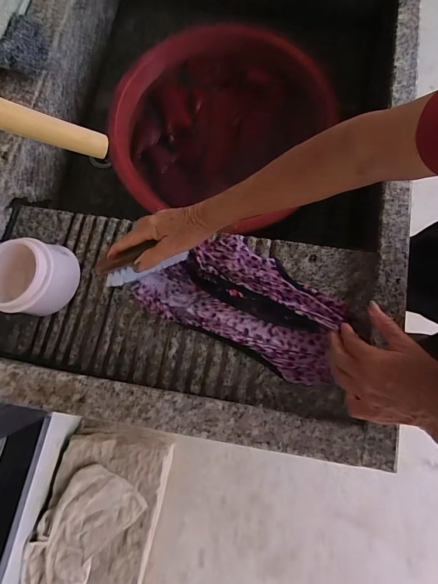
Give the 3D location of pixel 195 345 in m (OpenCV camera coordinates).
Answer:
(-0.026, 0.057, 0.503)

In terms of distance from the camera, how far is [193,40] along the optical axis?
550mm

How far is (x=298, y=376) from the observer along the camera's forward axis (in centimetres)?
46.1

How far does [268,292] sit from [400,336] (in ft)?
0.548

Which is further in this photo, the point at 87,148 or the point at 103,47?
the point at 103,47

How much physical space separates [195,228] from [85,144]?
149 millimetres

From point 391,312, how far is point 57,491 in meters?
1.001

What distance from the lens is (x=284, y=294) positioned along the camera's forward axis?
0.470 metres

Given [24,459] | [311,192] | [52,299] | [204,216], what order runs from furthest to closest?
[24,459]
[52,299]
[204,216]
[311,192]

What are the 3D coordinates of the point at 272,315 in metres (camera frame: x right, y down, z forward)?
(0.074, 0.019, 0.476)

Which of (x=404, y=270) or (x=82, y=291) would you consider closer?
(x=404, y=270)

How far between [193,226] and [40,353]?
11.98 inches

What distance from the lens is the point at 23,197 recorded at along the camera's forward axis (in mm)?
594

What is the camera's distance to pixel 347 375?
1.319 feet

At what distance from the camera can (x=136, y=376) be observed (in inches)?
20.45

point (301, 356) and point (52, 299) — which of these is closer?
point (301, 356)

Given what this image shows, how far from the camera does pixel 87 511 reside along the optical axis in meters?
1.068

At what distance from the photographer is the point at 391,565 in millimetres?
1161

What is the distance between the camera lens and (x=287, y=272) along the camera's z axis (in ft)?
1.576

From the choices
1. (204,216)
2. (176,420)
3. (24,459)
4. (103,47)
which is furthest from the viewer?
(24,459)

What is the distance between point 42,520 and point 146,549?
0.884 ft

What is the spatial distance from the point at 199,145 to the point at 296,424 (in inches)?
16.71

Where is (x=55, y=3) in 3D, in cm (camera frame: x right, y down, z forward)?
(-24.7, -44.1, 48.2)
